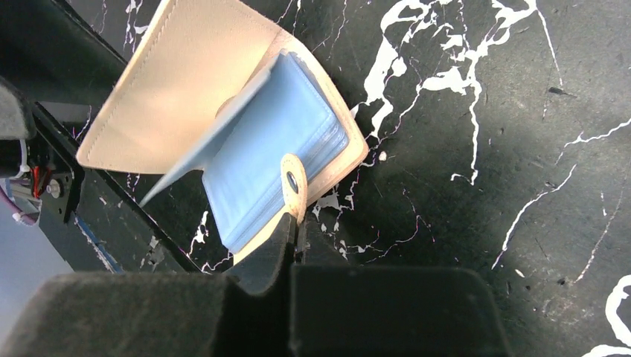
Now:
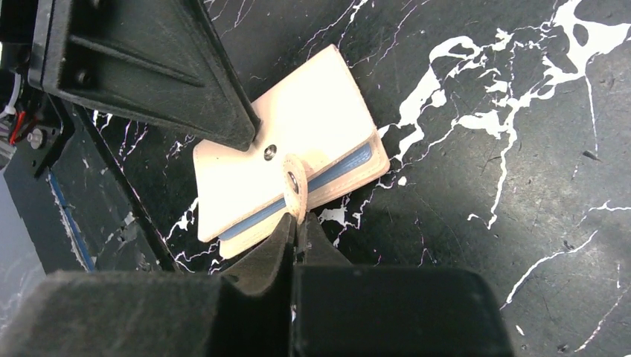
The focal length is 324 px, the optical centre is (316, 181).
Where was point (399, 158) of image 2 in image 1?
[375, 134]
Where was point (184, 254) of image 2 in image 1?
[208, 264]
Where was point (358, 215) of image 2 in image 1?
[350, 197]
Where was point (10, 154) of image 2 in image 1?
[38, 207]
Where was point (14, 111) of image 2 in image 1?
[28, 169]
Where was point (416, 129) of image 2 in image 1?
[384, 103]
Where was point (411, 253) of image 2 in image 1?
[405, 223]
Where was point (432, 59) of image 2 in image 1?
[384, 29]
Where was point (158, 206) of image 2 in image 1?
[174, 226]
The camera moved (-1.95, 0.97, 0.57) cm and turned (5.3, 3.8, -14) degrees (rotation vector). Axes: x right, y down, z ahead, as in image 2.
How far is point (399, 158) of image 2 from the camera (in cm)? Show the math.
In image 1: (375, 134)
Lens distortion: small
Without the rotation = (375, 134) rotated by (-5.3, -3.8, 14) degrees = (359, 177)
Shift in x = 359 - 399 = -40 px
Pixels from centre = 359 - 316 = 43 px
Depth = (focal length * move right - pixels from centre * move ahead) / shift = (324 * (-1.95) - 43 * 0.57) / (-40) = (-631.8 - 24.51) / (-40) = -656.31 / (-40) = 16.4 cm
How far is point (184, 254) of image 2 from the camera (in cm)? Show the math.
In image 1: (208, 264)
Lens distortion: small
Without the rotation = (208, 264) rotated by (-5.3, -3.8, 14) degrees = (159, 266)
Shift in x = 159 - 184 = -25 px
Pixels from centre = 159 - 316 = -157 px
Depth = (focal length * move right - pixels from centre * move ahead) / shift = (324 * (-1.95) - (-157) * 0.57) / (-25) = (-631.8 - (-89.49)) / (-25) = -542.31 / (-25) = 21.7 cm
